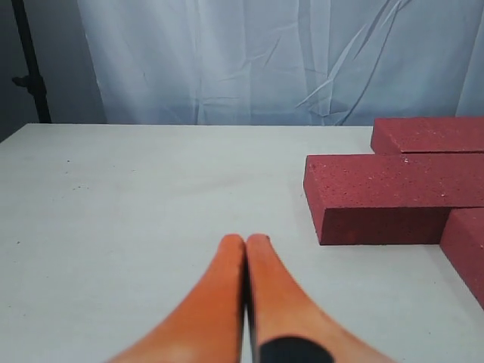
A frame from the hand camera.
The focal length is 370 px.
Is the red brick @ (463, 237) located on the left relative to the gripper in this image? no
Camera-to-red brick @ (463, 237) range (m)? Leave out the unit. 0.365
